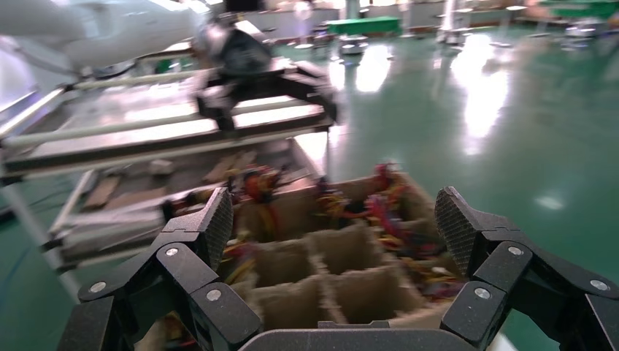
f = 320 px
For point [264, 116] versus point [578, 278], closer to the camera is point [578, 278].
